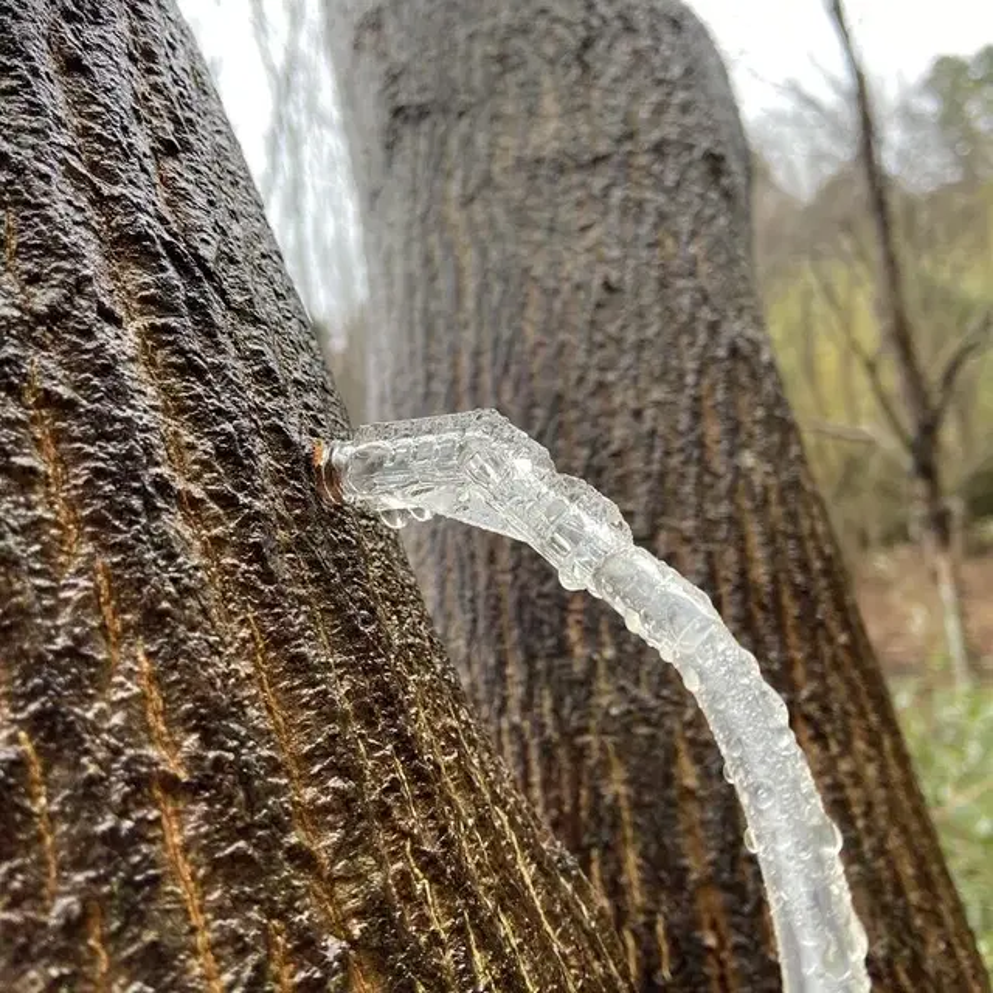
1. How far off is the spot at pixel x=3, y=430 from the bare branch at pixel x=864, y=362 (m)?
I'd say 3.120 m.
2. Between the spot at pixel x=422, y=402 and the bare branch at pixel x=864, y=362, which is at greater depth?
That's the bare branch at pixel x=864, y=362.
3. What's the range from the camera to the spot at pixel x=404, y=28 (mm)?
2248 mm or so.
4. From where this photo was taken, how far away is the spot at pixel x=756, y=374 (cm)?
Its depth is about 207.1 cm.
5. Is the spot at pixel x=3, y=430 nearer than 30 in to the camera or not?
no
